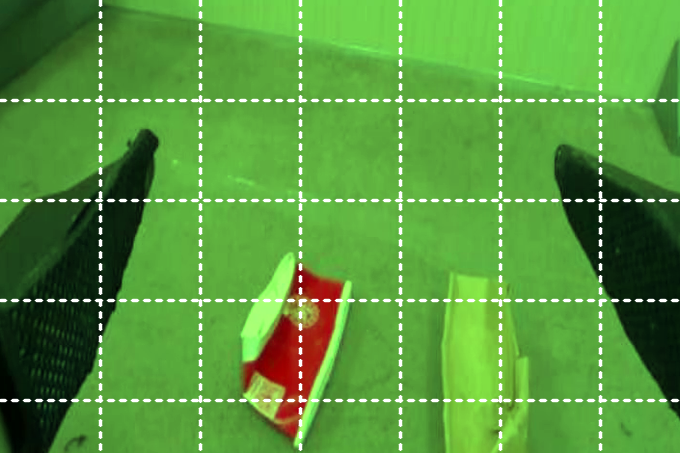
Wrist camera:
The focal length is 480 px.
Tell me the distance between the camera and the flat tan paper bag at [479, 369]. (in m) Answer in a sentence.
The flat tan paper bag at [479, 369] appears at a camera distance of 0.471 meters.
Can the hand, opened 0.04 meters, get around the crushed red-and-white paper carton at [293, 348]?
no
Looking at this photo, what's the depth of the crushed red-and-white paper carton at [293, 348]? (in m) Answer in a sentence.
The distance between the lens and the crushed red-and-white paper carton at [293, 348] is 0.503 meters.
